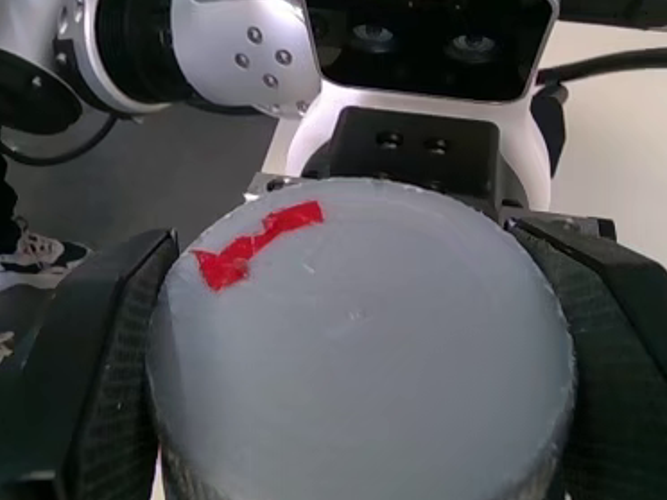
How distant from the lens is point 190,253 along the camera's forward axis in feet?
0.29

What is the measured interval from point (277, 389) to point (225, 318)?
0.01 meters

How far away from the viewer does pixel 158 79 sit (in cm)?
28.3

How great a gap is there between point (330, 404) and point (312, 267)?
0.02 meters

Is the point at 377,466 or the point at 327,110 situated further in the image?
the point at 327,110

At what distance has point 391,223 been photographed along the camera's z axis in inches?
3.52

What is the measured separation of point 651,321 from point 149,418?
5.4 cm

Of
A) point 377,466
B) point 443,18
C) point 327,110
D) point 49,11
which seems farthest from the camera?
point 49,11

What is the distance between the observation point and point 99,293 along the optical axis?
75 mm

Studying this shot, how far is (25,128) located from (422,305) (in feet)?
0.98

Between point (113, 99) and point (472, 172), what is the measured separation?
0.659 ft

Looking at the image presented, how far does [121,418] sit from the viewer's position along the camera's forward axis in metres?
0.07

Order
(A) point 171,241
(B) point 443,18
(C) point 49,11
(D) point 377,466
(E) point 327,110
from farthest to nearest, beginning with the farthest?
(C) point 49,11 > (E) point 327,110 > (B) point 443,18 > (A) point 171,241 > (D) point 377,466

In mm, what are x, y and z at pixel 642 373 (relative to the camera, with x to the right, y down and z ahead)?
(29, 12, 71)

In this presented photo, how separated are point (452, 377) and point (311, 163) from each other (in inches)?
3.42

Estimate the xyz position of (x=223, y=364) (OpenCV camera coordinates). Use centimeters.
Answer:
(-1.2, 1.2, 7.5)

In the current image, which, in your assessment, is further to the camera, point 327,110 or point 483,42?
point 327,110

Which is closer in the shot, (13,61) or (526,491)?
(526,491)

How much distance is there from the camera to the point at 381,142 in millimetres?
149

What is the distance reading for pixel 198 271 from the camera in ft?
0.28

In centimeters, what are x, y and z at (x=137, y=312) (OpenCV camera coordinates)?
(-2.2, 0.7, 7.9)

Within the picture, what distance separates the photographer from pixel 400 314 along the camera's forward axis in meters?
0.08

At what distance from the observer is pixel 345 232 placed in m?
0.09
